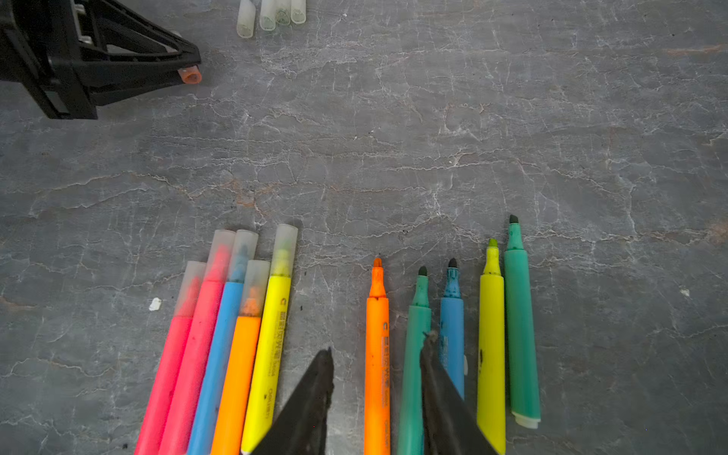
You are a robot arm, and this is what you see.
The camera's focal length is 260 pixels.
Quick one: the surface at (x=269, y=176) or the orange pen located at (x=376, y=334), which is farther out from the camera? The surface at (x=269, y=176) is the farther one.
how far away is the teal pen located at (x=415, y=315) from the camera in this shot The teal pen located at (x=415, y=315) sits about 0.166 m away.
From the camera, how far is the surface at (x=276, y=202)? I'd say 0.209 m.
